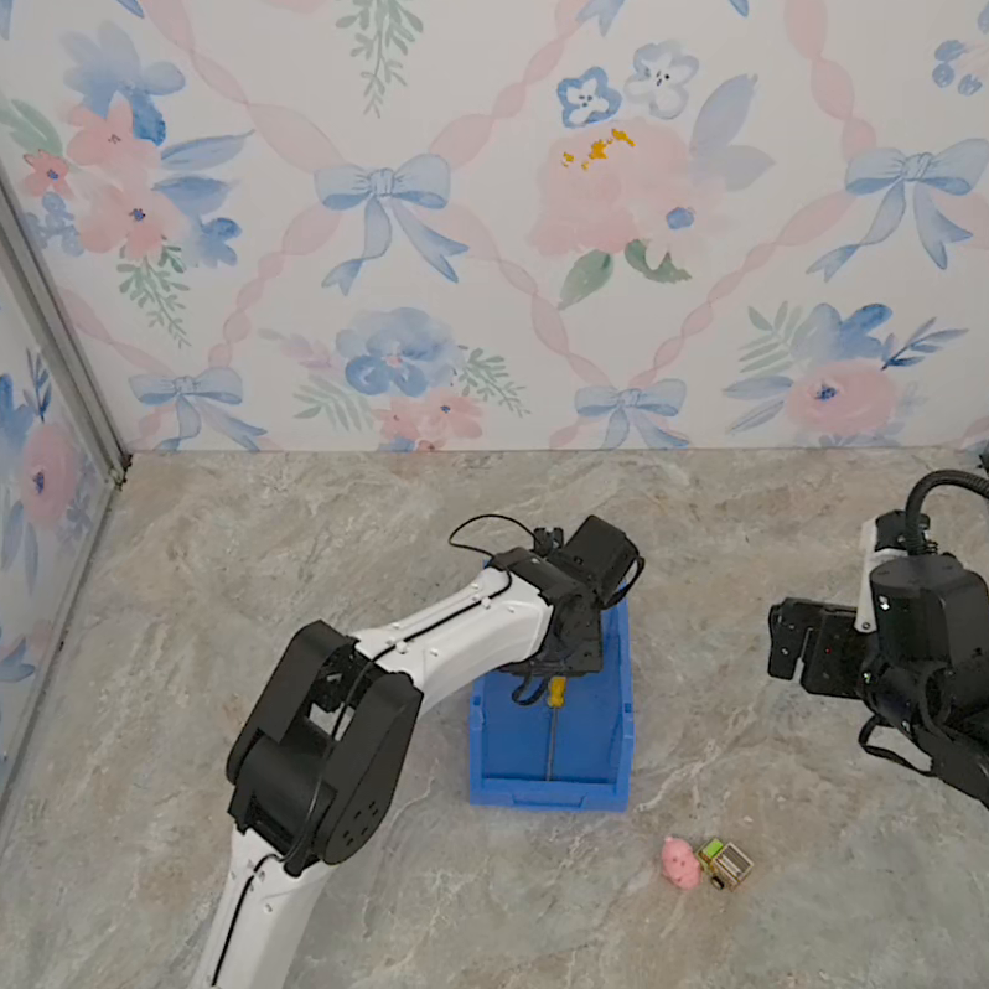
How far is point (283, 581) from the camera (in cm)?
110.6
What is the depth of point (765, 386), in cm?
117.8
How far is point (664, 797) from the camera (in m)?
0.935
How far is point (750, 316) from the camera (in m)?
1.102
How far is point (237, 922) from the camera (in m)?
0.603
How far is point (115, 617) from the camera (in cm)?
107.2
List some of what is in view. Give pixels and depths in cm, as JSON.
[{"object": "pink pig toy", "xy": [678, 861], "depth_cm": 86.1}, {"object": "small colourful toy block", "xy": [724, 866], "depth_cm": 85.2}]
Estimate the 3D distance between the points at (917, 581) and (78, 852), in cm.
79.4
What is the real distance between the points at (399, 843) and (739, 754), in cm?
36.0
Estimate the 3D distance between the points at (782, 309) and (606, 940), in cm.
72.5
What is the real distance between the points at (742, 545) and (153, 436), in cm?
78.5
